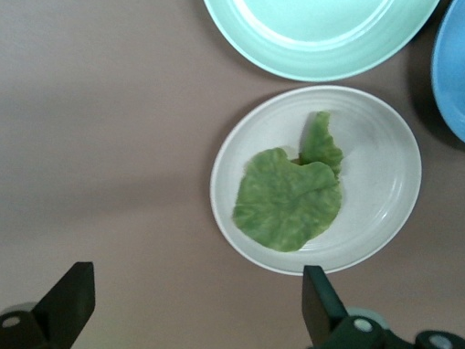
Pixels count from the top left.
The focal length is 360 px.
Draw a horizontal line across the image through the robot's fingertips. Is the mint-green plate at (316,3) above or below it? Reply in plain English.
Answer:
The mint-green plate at (316,3) appears above the robot's fingertips in the image.
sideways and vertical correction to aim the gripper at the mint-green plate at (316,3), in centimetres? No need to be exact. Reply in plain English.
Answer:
Go 9 centimetres to the right and 17 centimetres up.
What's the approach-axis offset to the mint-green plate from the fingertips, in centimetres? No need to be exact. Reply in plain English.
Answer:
Around 14 centimetres to go.
